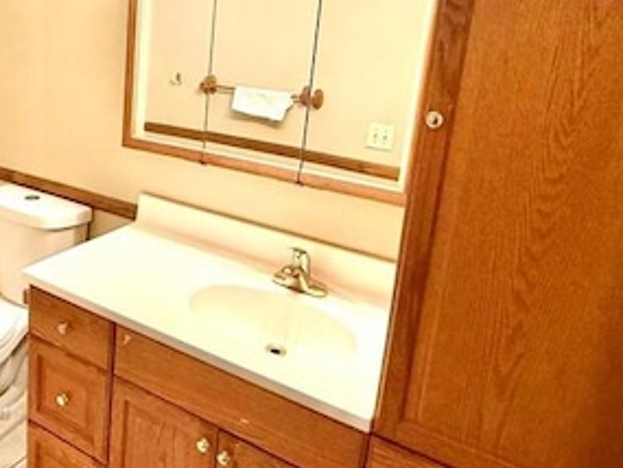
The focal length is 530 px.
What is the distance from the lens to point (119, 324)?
1.26 m

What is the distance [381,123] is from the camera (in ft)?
4.86

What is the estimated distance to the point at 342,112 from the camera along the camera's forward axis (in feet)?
4.92

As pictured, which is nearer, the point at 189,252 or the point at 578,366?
the point at 578,366

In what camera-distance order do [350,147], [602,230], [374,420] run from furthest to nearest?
[350,147] → [374,420] → [602,230]

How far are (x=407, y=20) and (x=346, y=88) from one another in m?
0.23

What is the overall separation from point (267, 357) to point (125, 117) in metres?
0.96

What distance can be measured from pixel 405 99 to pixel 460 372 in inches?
28.0

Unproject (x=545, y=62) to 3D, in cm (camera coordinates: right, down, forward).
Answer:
(31, -25, 83)

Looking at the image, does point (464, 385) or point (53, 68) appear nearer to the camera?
point (464, 385)

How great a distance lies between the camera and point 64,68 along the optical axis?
1729 millimetres

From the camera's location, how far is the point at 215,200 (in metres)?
1.68

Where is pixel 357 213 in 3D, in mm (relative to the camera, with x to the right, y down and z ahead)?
(102, -69, 1542)

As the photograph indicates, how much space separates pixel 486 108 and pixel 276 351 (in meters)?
0.85

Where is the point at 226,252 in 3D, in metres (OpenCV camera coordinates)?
(-0.28, 0.05, 1.67)

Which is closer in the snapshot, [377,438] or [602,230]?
[602,230]

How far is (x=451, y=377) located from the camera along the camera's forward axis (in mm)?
1020

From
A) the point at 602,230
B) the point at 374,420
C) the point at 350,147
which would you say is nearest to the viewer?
the point at 602,230

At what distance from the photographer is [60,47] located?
171 cm

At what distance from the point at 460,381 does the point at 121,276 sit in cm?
84

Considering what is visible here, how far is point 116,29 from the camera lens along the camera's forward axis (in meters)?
1.62

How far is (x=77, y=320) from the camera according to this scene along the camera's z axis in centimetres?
130

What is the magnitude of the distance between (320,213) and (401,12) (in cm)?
58
